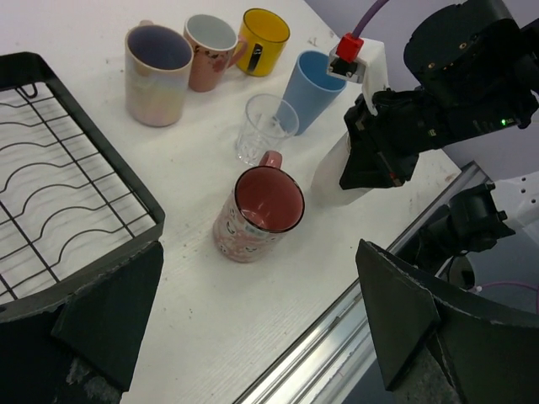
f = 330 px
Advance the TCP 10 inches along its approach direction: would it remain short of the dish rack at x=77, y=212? No
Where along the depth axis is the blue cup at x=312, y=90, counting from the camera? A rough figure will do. 19 inches
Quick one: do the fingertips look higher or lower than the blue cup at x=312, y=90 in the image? Lower
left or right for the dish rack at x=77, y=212 Left
